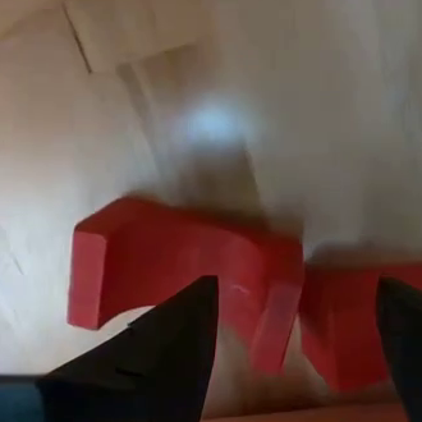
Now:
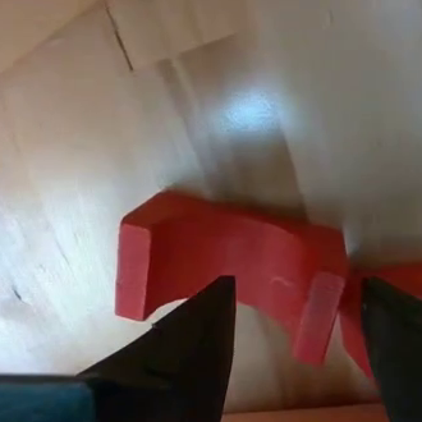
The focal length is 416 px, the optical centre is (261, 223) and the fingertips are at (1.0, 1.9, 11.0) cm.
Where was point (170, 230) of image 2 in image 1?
[127, 237]
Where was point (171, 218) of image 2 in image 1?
[129, 224]
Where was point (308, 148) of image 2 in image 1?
[267, 157]
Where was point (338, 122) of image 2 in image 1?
[296, 131]
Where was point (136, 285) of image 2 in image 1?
[90, 294]
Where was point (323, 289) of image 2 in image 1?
[281, 296]
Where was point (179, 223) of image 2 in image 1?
[137, 230]
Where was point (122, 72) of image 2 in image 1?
[80, 74]
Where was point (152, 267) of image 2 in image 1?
[107, 276]
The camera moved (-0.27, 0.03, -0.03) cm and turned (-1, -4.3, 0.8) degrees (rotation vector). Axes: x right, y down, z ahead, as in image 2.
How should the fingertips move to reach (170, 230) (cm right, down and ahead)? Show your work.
Same point in image 1: (127, 237)
Lens distortion: small
Corrected for the turn = (127, 237) rotated by (1, 4.3, -0.8) degrees = (161, 231)
Shift in x = 161 - 170 = -9 px, too small to triangulate
Depth: about 10.8 cm
Right of the camera = (x - centre x) * depth / focal length = (170 - 261) * 10.8 / 416 = -2.4 cm
Down from the camera = (y - centre y) * depth / focal length = (230 - 223) * 10.8 / 416 = 0.2 cm
Offset = (right, down, depth) - fingertips = (-2.4, 0.2, 10.8) - (1.0, 1.9, 11.0) = (-3.4, -1.7, -0.2) cm
Would closing now pinch that exact spot? maybe
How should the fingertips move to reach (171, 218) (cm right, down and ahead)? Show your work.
Same point in image 1: (129, 224)
Lens distortion: small
Corrected for the turn = (129, 224) rotated by (1, 4.3, -0.8) degrees = (163, 218)
Shift in x = 163 - 171 = -8 px, too small to triangulate
Depth: about 10.9 cm
Right of the camera = (x - centre x) * depth / focal length = (171 - 261) * 10.9 / 416 = -2.4 cm
Down from the camera = (y - centre y) * depth / focal length = (218 - 223) * 10.9 / 416 = -0.1 cm
Offset = (right, down, depth) - fingertips = (-2.4, -0.1, 10.9) - (1.0, 1.9, 11.0) = (-3.4, -2.0, -0.1) cm
Would closing now pinch that exact spot? no
